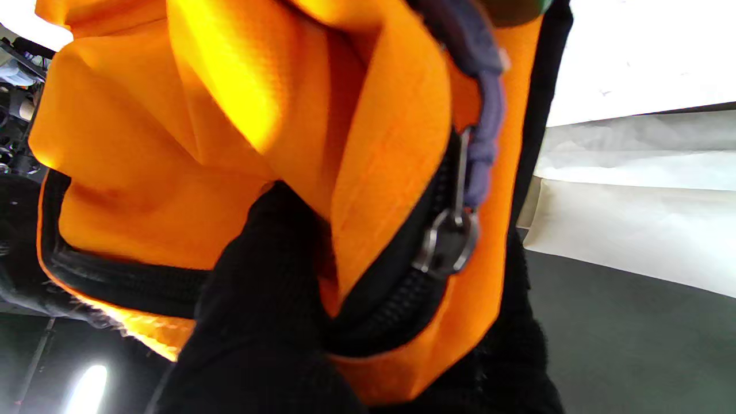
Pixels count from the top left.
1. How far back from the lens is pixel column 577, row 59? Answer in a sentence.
Its depth is about 29.8 cm.
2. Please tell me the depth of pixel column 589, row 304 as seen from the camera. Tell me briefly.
Roughly 50.1 cm from the viewpoint.
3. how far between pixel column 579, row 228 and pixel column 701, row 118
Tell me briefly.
Roughly 22.1 cm in a straight line.
